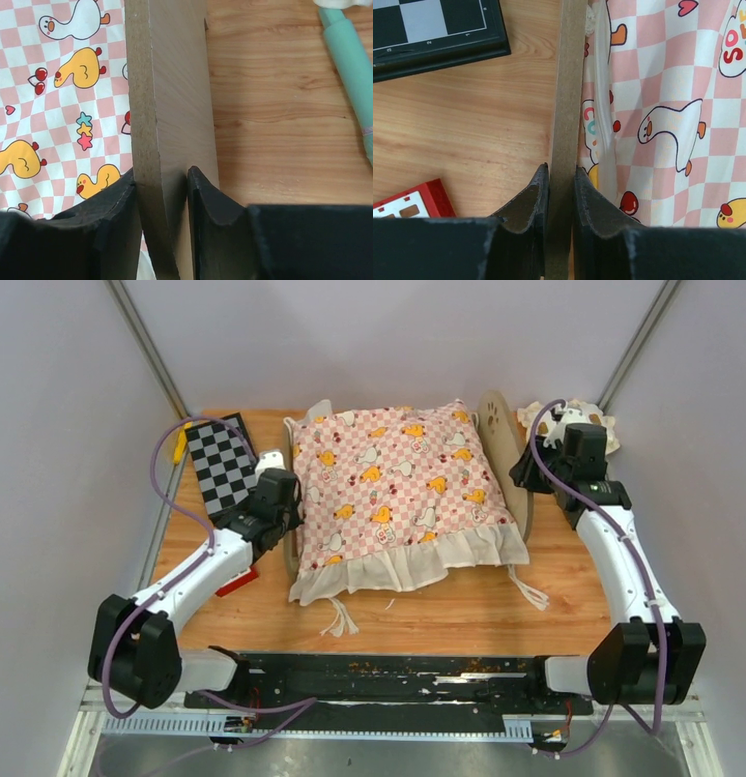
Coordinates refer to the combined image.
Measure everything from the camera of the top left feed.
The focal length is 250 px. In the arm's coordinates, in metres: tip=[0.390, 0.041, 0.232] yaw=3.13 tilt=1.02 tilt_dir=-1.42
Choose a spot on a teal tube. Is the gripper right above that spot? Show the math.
Teal tube: at (367, 99)
Going straight down, the gripper lands at: (167, 168)
Offset right in the picture ≈ 0.186 m
Offset up in the picture ≈ 0.079 m
Picture right, in the arm's axes = (cos(yaw), sin(yaw)) = (cos(3.13), sin(3.13)) = (-1.000, 0.012)
Picture up, in the arm's axes = (-sin(yaw), cos(yaw)) = (-0.012, -1.000)
Move = offset right × picture right + offset up × picture up = 0.186 × (-1.000, 0.012) + 0.079 × (-0.012, -1.000) = (-0.187, -0.077) m
Goal = tip + move = (0.390, 0.041) + (-0.187, -0.077) = (0.203, -0.036) m
Length of the move = √((-0.187)² + (-0.077)²) = 0.202 m
Lined up (within 0.02 m)? 0.202 ≥ 0.02, so no
